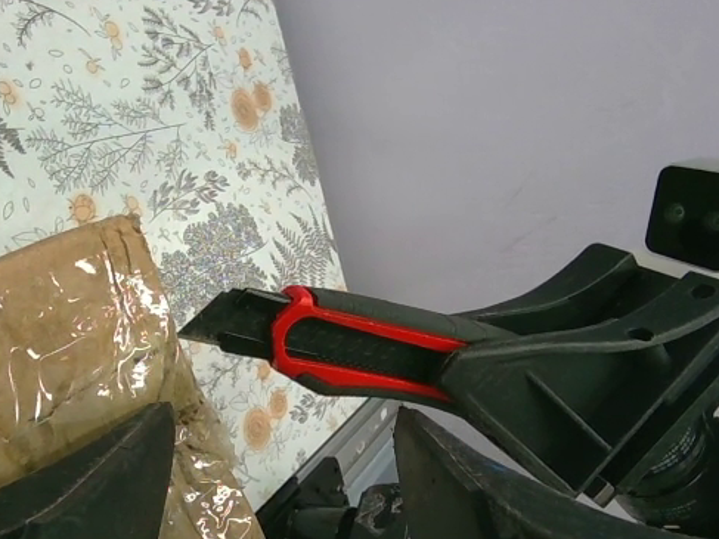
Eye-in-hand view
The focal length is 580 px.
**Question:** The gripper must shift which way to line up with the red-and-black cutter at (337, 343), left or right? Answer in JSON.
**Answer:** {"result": "right"}

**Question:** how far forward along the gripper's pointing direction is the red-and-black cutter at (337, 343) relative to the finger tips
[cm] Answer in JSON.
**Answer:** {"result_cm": 3.3}

